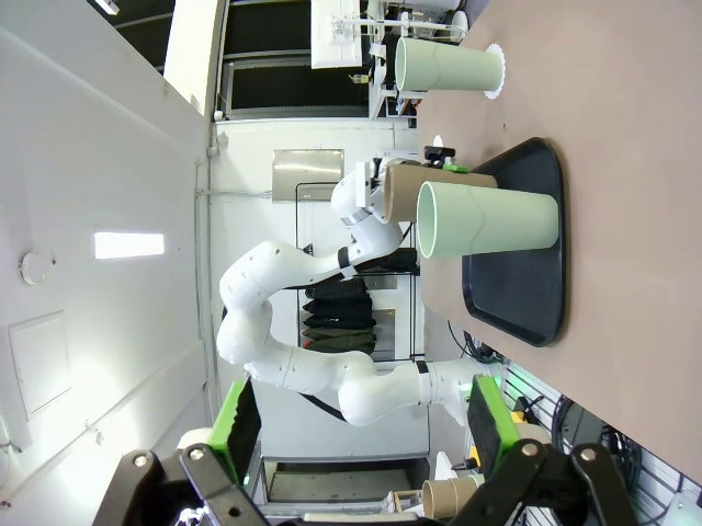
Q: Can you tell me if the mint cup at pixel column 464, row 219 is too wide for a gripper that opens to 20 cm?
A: No
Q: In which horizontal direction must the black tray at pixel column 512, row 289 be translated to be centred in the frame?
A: Left
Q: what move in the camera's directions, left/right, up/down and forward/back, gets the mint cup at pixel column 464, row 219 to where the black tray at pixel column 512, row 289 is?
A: 11.9 cm to the right; 7.9 cm down; 15.4 cm forward
